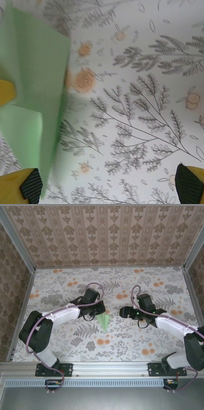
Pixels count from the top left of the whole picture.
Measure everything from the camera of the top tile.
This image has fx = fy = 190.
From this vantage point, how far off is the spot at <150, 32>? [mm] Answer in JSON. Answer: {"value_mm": 181}
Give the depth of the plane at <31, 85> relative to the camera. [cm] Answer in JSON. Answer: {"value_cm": 18.6}
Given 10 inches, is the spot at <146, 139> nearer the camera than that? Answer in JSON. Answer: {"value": true}
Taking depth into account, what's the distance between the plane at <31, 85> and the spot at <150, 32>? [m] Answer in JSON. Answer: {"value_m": 0.127}
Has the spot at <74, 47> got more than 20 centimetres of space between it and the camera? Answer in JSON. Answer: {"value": true}
